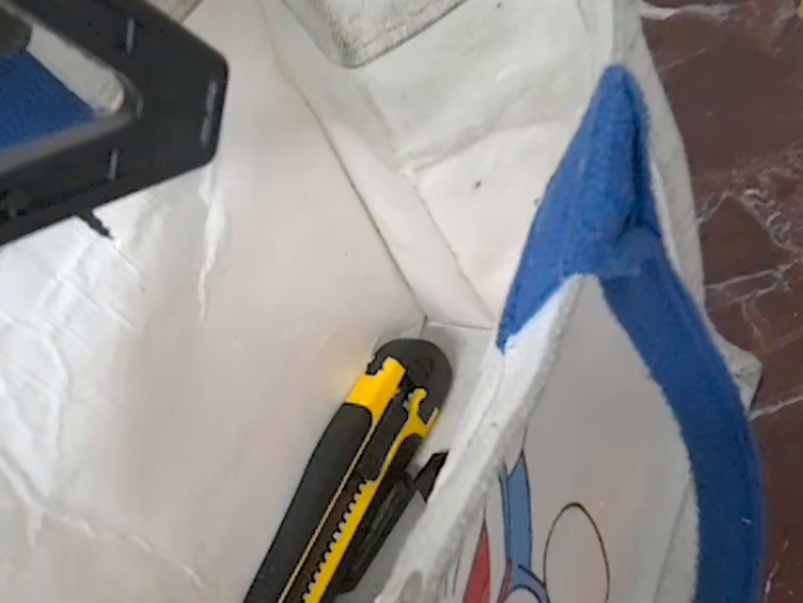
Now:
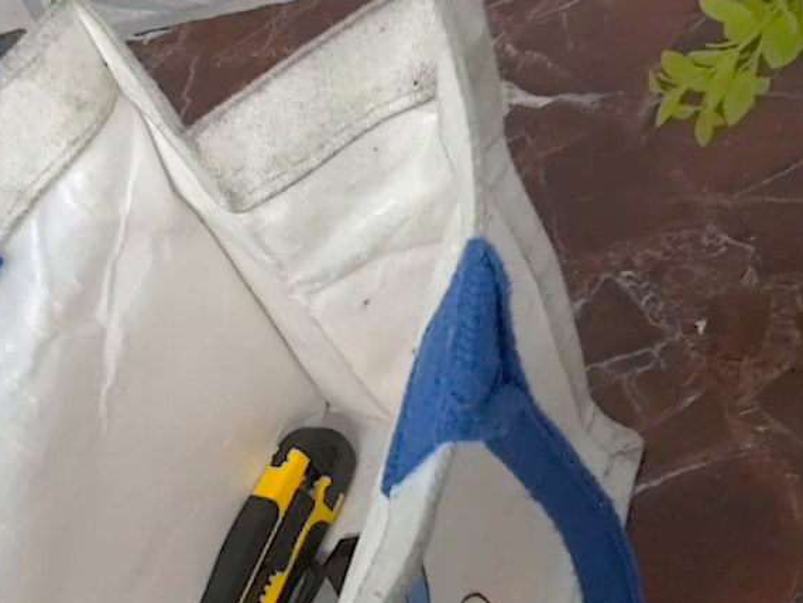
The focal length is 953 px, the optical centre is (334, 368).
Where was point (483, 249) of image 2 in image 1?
[621, 75]
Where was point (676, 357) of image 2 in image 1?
[802, 280]
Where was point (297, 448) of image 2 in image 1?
[392, 357]
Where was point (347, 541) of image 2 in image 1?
[440, 454]
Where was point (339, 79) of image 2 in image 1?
out of view
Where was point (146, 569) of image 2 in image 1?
[238, 464]
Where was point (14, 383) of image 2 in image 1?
[117, 251]
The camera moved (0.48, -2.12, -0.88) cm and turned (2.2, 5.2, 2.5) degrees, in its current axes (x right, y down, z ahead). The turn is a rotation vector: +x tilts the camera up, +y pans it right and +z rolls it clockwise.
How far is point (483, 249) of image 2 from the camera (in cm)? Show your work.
Same point in image 1: (621, 75)
Lens distortion: small, but non-square pixels can throw off triangulation
Depth ≈ 17.5 cm
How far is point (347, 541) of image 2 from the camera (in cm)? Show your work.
Same point in image 1: (440, 454)
Lens distortion: small, but non-square pixels can throw off triangulation
Depth ≈ 41.0 cm
